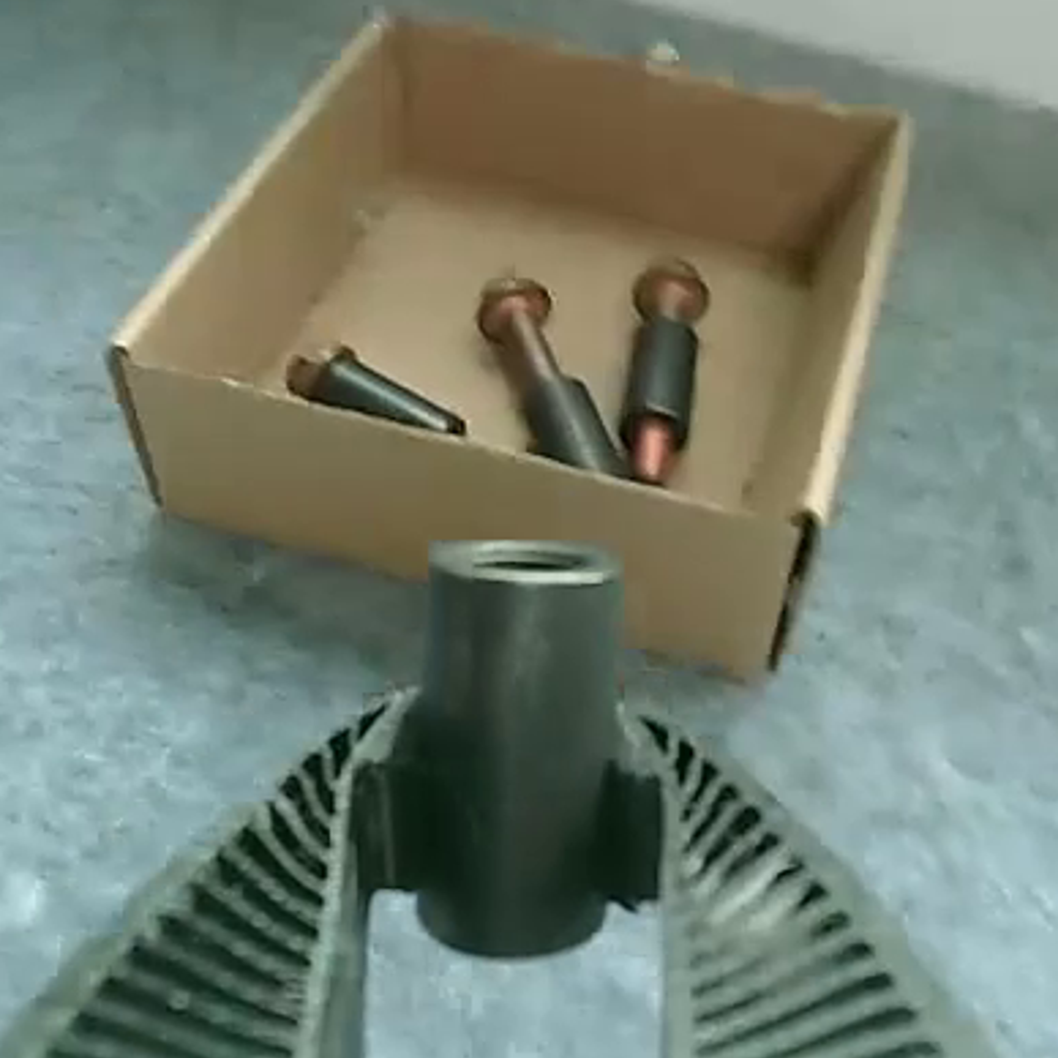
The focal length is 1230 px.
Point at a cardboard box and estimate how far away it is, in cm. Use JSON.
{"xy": [454, 156], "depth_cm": 37.0}
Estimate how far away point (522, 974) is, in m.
0.225
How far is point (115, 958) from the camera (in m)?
0.085
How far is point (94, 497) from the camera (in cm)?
29.7
